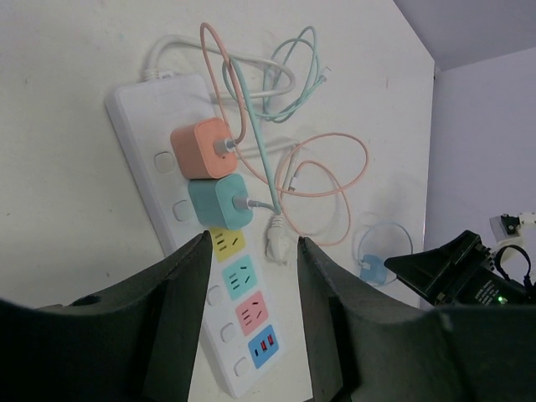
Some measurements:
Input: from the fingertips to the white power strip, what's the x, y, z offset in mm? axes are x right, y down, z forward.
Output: [-19, 110, 167]
